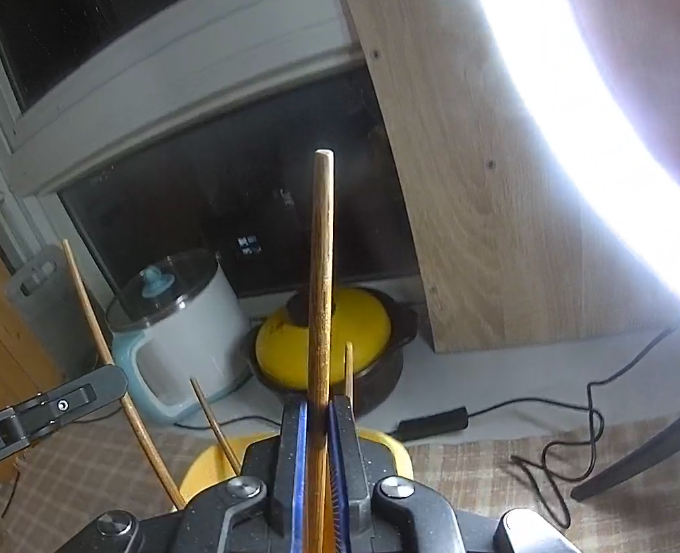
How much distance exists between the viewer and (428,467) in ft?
1.130

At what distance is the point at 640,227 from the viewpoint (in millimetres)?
141

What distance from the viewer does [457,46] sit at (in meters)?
0.317

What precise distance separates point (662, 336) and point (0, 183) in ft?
3.316

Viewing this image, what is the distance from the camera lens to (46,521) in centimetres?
37.2

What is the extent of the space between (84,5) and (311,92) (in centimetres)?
34.9

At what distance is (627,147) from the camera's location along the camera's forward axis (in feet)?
0.420

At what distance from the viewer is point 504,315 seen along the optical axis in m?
0.426

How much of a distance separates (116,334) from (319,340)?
421 mm

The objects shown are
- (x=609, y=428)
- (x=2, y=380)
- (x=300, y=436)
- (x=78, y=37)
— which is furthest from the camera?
(x=2, y=380)

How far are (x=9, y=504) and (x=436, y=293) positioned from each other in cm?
68.2

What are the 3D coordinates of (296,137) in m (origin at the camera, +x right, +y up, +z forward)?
(-0.053, 0.174, 0.496)

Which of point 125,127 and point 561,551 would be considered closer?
point 561,551

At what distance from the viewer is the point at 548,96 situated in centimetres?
14.4

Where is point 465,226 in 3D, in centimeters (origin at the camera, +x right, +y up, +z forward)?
(12.3, 5.0, 39.4)

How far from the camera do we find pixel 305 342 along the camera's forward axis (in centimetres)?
39.6

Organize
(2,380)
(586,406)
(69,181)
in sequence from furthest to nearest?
(69,181)
(2,380)
(586,406)

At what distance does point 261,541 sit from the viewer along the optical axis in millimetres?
64

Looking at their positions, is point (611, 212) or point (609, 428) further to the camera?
point (609, 428)

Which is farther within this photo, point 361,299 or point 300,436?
point 361,299

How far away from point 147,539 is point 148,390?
0.422m

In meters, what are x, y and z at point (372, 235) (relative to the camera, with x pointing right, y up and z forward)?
(0.044, 0.055, 0.553)

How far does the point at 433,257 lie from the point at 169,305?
0.293 meters
